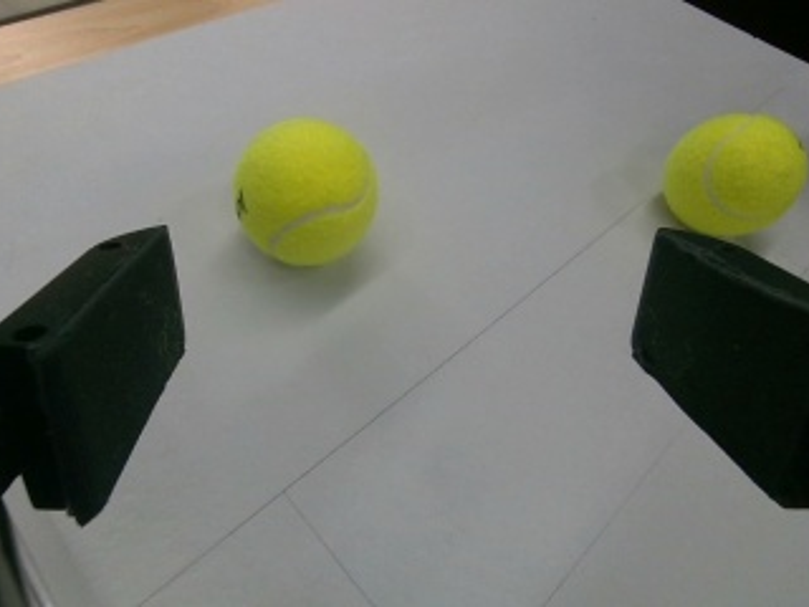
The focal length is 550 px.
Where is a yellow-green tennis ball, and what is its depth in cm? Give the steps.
Location: (736, 168)
Edges: (736, 115), (736, 233)
Apparent size = 233 − 115 = 118 px
True size ≈ 6.2 cm
Distance = focal length × true size / apparent size = 550 × 6.2 / 118 = 28.9 cm
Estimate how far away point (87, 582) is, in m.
0.18
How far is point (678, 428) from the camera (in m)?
0.24
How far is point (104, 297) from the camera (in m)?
0.07
